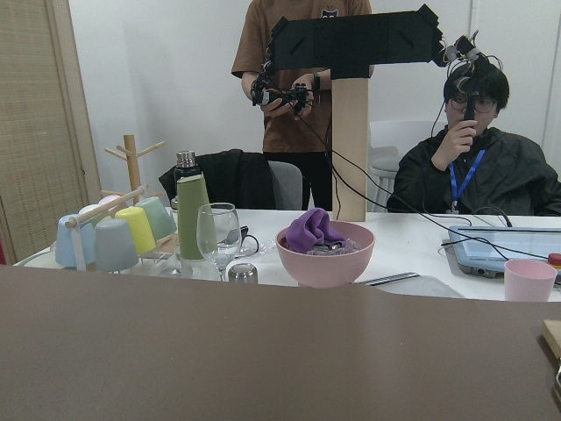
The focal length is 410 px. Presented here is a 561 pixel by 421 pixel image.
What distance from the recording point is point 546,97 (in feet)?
7.166

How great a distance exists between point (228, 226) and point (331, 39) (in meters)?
0.640

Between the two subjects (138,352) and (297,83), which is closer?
(138,352)

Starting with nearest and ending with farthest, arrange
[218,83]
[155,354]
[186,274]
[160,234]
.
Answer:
[155,354] < [186,274] < [160,234] < [218,83]

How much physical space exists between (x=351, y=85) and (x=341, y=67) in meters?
0.054

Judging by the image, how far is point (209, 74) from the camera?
2498 millimetres

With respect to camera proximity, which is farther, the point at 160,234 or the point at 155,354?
the point at 160,234

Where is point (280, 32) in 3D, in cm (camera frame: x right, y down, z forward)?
(0.0, -47.8, 107.7)

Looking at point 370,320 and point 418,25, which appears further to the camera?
point 418,25

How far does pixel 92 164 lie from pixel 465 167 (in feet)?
5.780

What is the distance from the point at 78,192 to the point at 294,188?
1.138 m

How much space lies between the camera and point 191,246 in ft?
2.439

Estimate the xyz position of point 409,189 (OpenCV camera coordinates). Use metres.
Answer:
(0.424, -0.076, 1.343)

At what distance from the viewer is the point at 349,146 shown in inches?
44.40

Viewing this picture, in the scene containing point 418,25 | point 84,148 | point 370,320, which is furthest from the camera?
point 84,148

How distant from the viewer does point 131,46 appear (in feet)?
8.247

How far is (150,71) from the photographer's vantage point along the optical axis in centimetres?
254.3

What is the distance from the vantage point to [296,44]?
1.077 meters

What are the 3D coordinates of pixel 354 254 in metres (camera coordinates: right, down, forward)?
(0.131, 0.075, 0.726)

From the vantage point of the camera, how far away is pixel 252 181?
4.578 feet

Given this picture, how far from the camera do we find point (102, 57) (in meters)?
2.557

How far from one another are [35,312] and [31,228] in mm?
1337

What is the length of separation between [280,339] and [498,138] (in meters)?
1.179
